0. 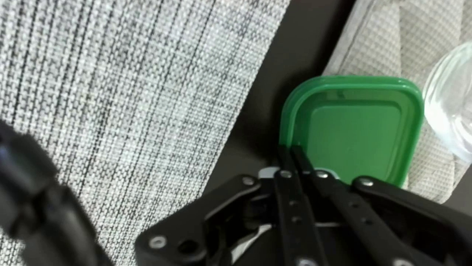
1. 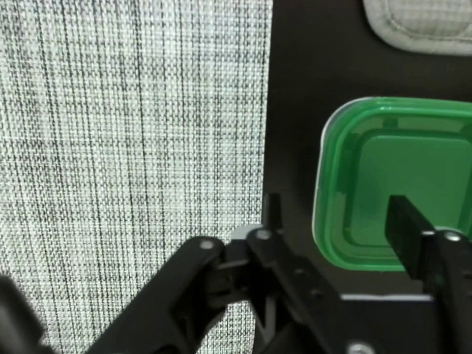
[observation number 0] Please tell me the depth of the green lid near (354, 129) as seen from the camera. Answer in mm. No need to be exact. 166 mm.
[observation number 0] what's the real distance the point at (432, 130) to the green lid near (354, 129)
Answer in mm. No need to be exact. 68 mm.
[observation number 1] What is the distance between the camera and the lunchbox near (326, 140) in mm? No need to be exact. 166 mm.
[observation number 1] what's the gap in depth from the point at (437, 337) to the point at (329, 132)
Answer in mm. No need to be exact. 86 mm.
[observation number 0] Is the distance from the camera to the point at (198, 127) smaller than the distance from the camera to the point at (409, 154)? Yes.
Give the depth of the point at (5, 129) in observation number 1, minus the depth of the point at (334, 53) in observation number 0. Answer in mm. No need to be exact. 45 mm.
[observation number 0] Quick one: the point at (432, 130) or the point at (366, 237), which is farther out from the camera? The point at (432, 130).
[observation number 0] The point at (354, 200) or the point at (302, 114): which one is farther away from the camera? The point at (302, 114).
